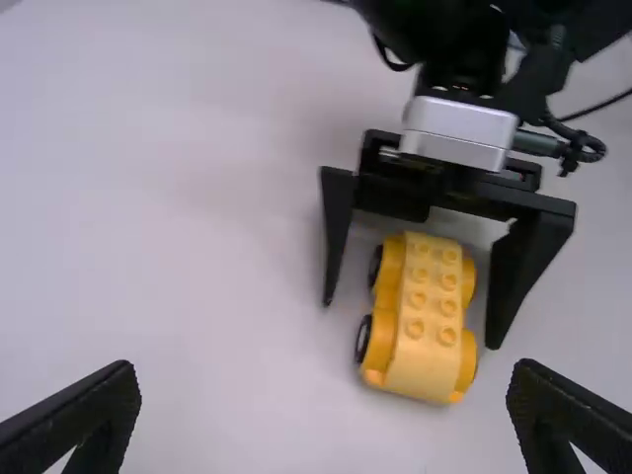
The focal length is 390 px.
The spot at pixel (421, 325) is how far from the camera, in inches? The depth of the spot at pixel (421, 325) is 7.5 in.
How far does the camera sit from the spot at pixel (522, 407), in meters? The spot at pixel (522, 407) appears at a camera distance of 0.091 m.
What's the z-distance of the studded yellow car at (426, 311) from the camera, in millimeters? In this image, the depth of the studded yellow car at (426, 311) is roughly 197 mm.
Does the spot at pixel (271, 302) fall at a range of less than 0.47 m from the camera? Yes.
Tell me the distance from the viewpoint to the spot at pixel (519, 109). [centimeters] The spot at pixel (519, 109) has a depth from the camera of 15.2 cm.
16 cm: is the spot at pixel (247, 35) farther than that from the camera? Yes.
